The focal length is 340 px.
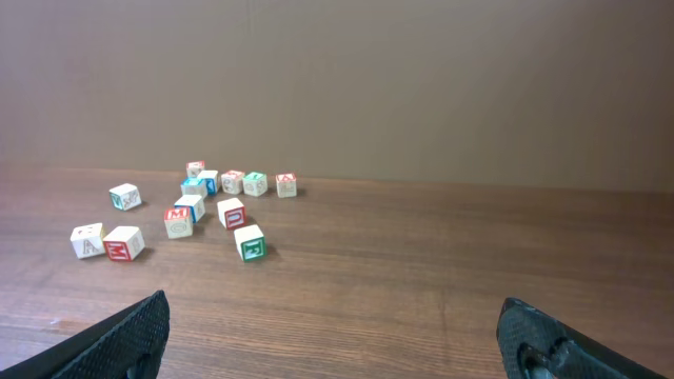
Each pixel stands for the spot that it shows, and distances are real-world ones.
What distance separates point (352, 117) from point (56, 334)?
47.6 centimetres

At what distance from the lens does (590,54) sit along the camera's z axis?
504 millimetres

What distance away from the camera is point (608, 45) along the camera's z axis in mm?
496

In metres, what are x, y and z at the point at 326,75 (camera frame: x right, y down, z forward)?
(-0.011, -0.187, 0.563)

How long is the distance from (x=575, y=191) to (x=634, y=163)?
3.85 inches

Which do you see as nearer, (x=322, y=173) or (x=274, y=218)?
(x=274, y=218)

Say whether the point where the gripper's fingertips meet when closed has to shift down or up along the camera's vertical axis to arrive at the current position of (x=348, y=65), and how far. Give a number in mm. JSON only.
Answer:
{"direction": "up", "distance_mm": 234}

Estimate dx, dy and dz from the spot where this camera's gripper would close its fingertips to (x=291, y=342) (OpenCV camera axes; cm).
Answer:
(-3.8, 10.5, 21.4)

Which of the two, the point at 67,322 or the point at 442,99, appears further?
the point at 442,99

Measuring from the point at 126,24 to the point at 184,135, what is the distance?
20.0cm

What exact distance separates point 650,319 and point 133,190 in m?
0.667

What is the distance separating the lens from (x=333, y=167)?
63.6 cm

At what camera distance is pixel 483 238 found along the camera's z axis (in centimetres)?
46.0

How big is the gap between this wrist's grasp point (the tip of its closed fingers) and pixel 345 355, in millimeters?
231

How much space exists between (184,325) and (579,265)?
1.467 ft

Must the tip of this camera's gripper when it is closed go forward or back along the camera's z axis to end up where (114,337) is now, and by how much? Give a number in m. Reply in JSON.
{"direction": "back", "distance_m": 0.023}

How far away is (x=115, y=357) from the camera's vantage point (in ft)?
0.238

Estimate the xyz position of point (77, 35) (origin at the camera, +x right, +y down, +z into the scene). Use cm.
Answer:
(-43.9, -26.3, 57.9)

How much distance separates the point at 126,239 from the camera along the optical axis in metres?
0.407

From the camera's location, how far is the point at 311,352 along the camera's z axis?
0.299m

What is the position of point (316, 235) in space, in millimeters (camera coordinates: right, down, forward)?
(-23, 63, 466)

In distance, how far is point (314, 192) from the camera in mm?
588

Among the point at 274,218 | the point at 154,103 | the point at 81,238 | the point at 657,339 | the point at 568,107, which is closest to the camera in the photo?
the point at 657,339

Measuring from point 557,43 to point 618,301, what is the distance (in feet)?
1.208

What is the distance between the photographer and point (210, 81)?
59.0 centimetres

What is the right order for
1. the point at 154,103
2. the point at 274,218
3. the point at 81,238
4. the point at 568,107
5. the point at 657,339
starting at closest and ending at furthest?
the point at 657,339 → the point at 81,238 → the point at 274,218 → the point at 568,107 → the point at 154,103

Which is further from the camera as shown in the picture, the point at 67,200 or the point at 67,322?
the point at 67,200
